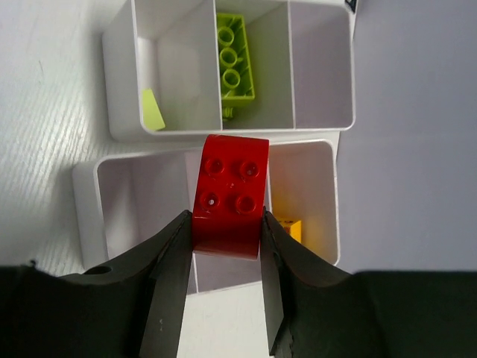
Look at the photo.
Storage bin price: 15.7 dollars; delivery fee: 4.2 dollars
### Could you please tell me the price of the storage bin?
15.7 dollars

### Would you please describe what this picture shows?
A dark two-fingered gripper holds a red toy brick above two white divided bins, which have green, yellow-green and orange-yellow pieces in them.

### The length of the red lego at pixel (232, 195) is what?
5.6 cm

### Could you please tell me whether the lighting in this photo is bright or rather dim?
Rather dim

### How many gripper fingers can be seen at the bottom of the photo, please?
Two

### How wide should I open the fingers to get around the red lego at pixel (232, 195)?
3.1 cm

